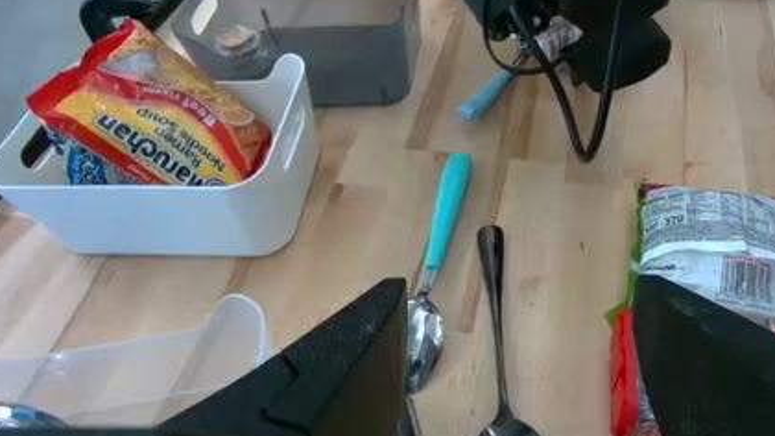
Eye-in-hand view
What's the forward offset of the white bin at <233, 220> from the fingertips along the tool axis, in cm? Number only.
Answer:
26.3
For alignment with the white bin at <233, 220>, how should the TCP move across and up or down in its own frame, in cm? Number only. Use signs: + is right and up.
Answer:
-16.3, -9.2
